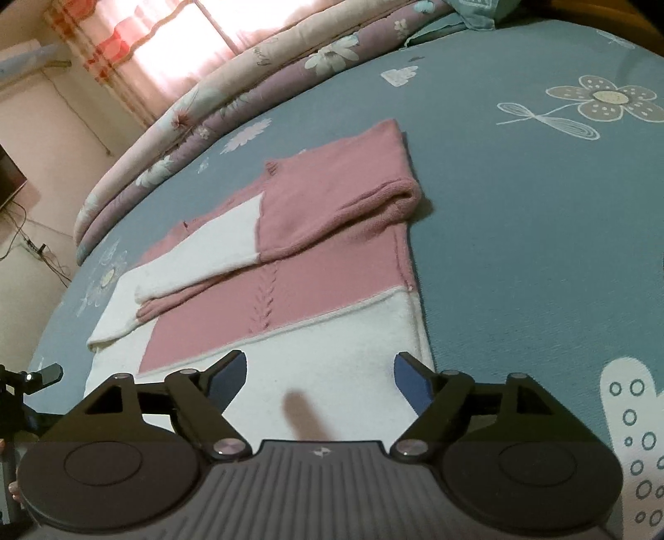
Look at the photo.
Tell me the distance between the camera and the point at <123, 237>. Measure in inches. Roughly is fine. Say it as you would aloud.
Thirty inches
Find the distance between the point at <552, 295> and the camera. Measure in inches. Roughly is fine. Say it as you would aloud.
Five inches
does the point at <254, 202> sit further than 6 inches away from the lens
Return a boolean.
True
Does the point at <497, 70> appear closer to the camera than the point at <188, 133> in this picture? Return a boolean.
True
